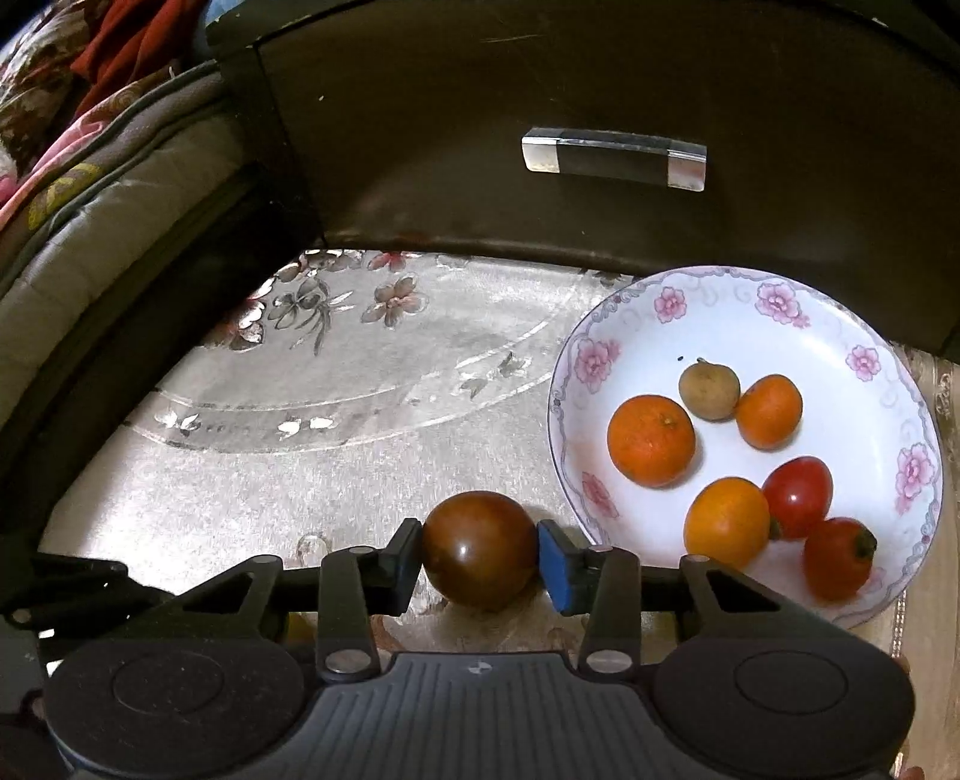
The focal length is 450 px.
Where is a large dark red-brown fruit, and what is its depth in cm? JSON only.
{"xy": [478, 534], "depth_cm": 12.1}
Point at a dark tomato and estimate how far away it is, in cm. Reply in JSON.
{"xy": [798, 491], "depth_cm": 13.0}
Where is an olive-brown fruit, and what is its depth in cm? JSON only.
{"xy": [708, 386], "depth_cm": 17.0}
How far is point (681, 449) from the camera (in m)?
0.153
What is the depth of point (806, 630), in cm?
5.4
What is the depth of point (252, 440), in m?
0.229
